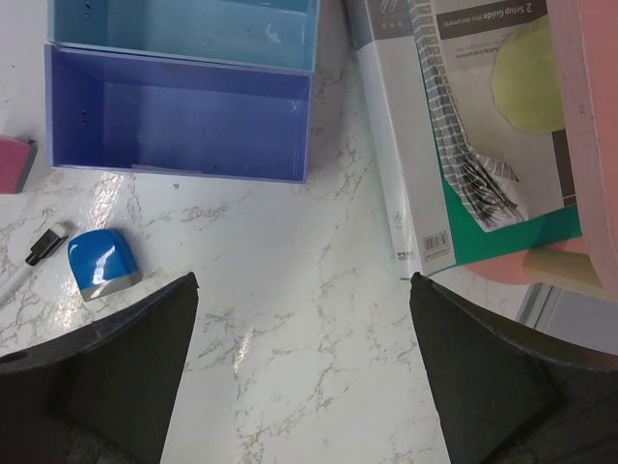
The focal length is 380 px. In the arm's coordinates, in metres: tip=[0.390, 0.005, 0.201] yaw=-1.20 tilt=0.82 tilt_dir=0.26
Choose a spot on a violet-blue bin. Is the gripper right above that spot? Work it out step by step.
Violet-blue bin: pixel (178, 116)
Where the gripper would land: (279, 245)
Offset right in the image: about -0.083 m
Offset up in the image: about 0.110 m
Image right, in the arm's axes = (cos(yaw), sin(yaw)) = (cos(-1.20), sin(-1.20)) = (0.362, -0.932)
Image up, in the arm's axes = (-sin(yaw), cos(yaw)) = (0.932, 0.362)
Move = offset right * image right + offset up * image up = -0.083 * (0.362, -0.932) + 0.110 * (0.932, 0.362) = (0.072, 0.117) m
Target = tip + move = (0.390, 0.005) + (0.072, 0.117) = (0.462, 0.122) m
Length of the move = sqrt(0.072^2 + 0.117^2) = 0.137 m
Lined up (within 0.02 m)? 0.137 >= 0.02, so no
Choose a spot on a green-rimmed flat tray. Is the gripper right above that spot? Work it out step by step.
Green-rimmed flat tray: pixel (502, 237)
Where the gripper would land: (279, 245)
Offset right in the image: about 0.190 m
Offset up in the image: about 0.006 m
Image right, in the arm's axes = (cos(yaw), sin(yaw)) = (cos(-1.20), sin(-1.20)) = (0.362, -0.932)
Image up, in the arm's axes = (-sin(yaw), cos(yaw)) = (0.932, 0.362)
Move = offset right * image right + offset up * image up = 0.190 * (0.362, -0.932) + 0.006 * (0.932, 0.362) = (0.074, -0.175) m
Target = tip + move = (0.390, 0.005) + (0.074, -0.175) = (0.464, -0.170) m
Length of the move = sqrt(0.074^2 + (-0.175)^2) = 0.190 m
Lined up (within 0.02 m)? 0.190 >= 0.02, so no
